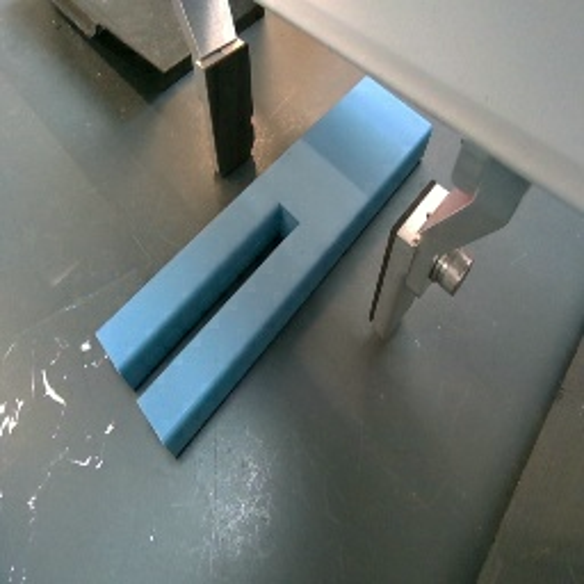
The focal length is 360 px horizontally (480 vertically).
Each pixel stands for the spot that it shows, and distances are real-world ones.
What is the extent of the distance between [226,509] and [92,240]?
0.103 m

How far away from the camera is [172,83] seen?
19.4 centimetres

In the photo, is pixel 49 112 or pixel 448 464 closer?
pixel 448 464

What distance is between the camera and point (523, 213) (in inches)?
6.39

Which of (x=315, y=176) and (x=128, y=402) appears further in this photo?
(x=315, y=176)

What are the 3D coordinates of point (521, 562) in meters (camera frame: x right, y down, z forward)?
(0.064, 0.055, 0.096)

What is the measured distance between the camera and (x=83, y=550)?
0.352 ft

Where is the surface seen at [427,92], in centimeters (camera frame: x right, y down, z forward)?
(2.8, -3.0, 7.0)

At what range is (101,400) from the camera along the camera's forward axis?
126 millimetres

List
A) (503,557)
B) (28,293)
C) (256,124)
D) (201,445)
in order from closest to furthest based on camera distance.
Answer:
1. (503,557)
2. (201,445)
3. (28,293)
4. (256,124)

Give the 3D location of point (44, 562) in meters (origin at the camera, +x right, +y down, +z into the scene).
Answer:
(-0.072, 0.061, 0.106)

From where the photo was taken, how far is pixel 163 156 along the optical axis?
0.173 metres

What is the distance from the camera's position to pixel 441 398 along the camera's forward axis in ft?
0.420

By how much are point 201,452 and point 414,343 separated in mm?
83

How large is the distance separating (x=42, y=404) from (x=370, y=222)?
0.139 m

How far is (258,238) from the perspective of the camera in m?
0.141

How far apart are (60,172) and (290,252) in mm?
119

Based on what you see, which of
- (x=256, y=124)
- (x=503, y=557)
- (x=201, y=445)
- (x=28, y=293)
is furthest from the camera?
(x=256, y=124)

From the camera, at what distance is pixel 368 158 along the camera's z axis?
153mm

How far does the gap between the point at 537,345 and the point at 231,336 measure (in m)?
0.117

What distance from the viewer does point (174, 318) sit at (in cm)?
12.4

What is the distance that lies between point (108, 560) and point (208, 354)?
0.055 m

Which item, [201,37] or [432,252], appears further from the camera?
[201,37]
